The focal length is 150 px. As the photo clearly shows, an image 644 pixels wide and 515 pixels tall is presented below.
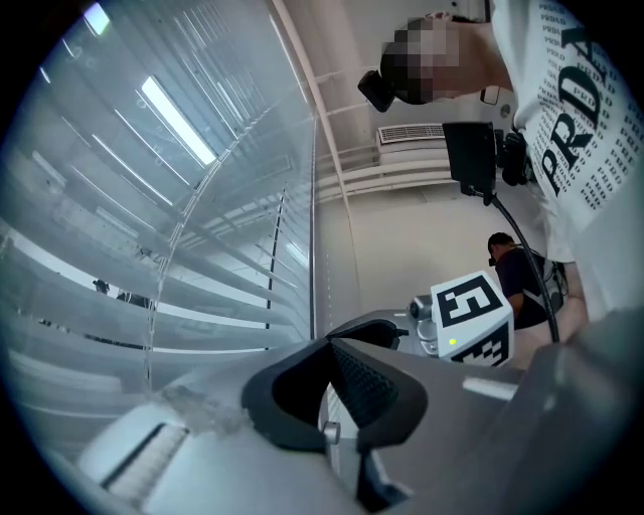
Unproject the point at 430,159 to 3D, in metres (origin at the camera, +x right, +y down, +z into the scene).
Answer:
(1.201, -1.109, 1.317)

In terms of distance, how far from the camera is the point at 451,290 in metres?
0.131

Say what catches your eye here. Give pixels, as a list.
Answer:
- slats (181, 301)
- person (513, 271)

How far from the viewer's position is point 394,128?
3.899 ft

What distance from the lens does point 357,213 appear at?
6.276ft

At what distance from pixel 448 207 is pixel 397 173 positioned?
2.710 ft

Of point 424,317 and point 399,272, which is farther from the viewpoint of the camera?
point 399,272

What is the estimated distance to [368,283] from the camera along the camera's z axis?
153.3cm

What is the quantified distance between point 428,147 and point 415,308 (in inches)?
79.19

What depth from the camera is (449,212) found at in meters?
1.544

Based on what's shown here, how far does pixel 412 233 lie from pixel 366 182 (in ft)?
2.599

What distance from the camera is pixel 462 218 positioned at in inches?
57.67

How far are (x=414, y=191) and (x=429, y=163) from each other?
0.514 metres

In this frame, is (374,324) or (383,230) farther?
(383,230)

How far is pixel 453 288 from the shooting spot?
0.430 ft

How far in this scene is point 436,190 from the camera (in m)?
1.712

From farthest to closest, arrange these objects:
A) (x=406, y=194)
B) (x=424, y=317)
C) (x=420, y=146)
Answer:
(x=406, y=194), (x=420, y=146), (x=424, y=317)

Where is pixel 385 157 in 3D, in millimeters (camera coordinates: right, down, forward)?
(696, -1119, 1435)
